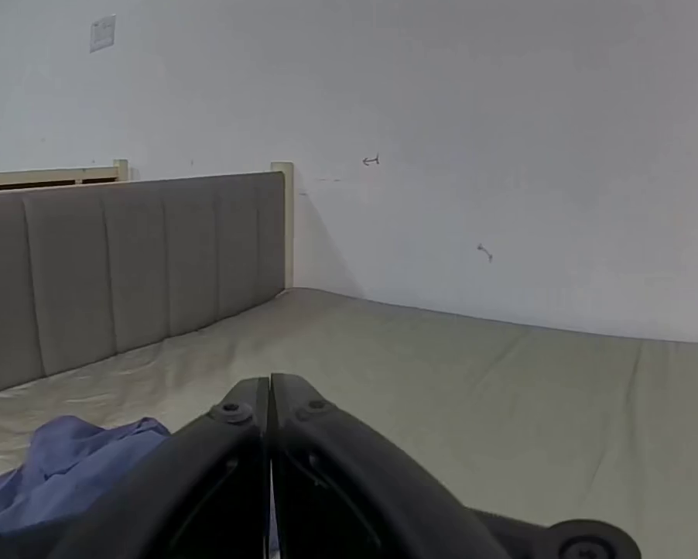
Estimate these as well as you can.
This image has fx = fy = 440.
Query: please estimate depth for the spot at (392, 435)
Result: 65.6 cm.
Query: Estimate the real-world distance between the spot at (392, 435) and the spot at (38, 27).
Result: 287.7 cm.
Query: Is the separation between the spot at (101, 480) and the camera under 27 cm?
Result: No.
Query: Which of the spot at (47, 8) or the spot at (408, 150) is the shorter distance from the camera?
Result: The spot at (408, 150).
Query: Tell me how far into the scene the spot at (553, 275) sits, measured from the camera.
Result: 104.8 cm.
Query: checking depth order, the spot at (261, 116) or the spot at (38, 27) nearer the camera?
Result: The spot at (261, 116).
